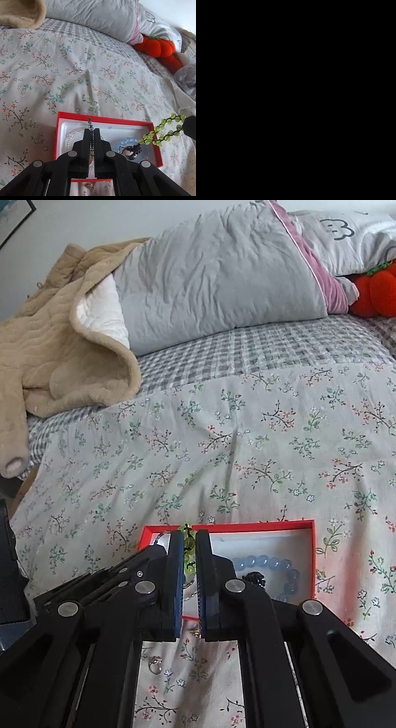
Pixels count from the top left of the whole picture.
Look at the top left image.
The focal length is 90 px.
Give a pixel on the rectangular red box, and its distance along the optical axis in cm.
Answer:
(103,119), 16.9 cm

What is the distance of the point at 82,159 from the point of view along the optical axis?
0.228 feet

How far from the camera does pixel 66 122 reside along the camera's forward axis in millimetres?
154

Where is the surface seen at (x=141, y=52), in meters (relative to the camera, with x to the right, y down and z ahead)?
(0.319, -0.333, 0.719)

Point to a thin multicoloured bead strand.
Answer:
(91, 136)

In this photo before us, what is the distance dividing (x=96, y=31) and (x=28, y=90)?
1.825 feet

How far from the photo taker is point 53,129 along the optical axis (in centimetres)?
17.8

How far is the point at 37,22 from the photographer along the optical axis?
0.291 metres

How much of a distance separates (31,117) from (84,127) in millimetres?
99

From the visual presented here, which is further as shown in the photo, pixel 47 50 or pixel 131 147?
pixel 47 50

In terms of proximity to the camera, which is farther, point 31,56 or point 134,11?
point 134,11

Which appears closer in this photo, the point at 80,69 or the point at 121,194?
the point at 121,194

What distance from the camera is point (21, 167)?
11.0 centimetres

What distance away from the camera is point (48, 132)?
171mm

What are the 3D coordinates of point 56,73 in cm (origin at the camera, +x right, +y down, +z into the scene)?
(-11.6, -7.1, 29.0)

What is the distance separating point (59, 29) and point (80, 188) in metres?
0.506

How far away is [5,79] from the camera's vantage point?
0.616 ft

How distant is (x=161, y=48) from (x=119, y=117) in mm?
672

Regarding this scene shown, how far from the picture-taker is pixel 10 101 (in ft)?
0.546
